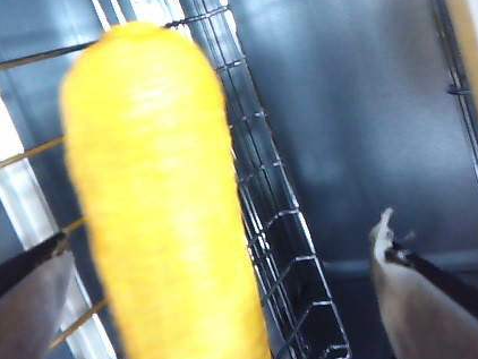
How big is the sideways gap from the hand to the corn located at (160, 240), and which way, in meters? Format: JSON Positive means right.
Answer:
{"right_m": -0.015}
